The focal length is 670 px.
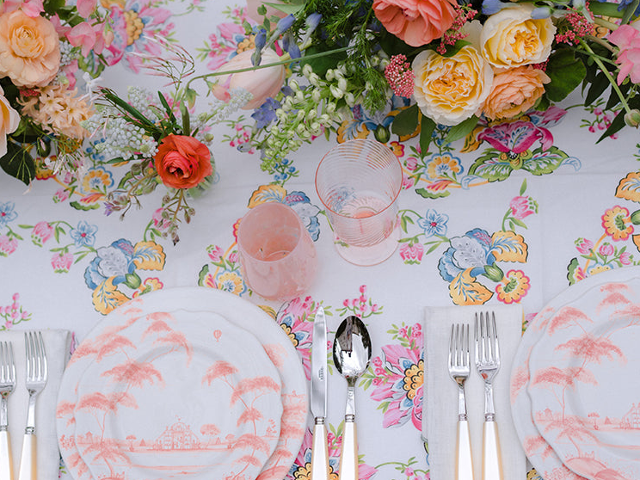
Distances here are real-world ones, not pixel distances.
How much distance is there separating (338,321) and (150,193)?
0.40 metres

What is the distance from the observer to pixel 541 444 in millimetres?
946

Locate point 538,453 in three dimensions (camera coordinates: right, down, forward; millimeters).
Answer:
(305, 299, 942)

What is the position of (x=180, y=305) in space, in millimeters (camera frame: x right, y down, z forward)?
(-224, 105, 1069)

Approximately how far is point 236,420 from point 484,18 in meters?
0.68

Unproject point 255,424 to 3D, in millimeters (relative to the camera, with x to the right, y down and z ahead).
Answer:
(-95, 270, 978)

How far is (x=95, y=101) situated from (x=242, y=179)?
0.27 meters

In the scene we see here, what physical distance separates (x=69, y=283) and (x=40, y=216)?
14cm

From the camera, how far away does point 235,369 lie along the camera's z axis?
39.7 inches

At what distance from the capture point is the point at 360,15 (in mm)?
960

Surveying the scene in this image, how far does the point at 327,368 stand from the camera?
1024mm

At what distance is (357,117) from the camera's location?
3.71 feet

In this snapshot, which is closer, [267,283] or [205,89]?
[267,283]

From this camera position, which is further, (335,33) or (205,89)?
(205,89)

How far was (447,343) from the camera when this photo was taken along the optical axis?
1.01 metres

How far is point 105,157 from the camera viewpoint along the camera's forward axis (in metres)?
1.18

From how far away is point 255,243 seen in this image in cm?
101

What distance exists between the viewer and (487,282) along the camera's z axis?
106cm

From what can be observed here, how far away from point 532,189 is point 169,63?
670 millimetres

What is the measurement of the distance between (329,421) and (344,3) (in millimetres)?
601
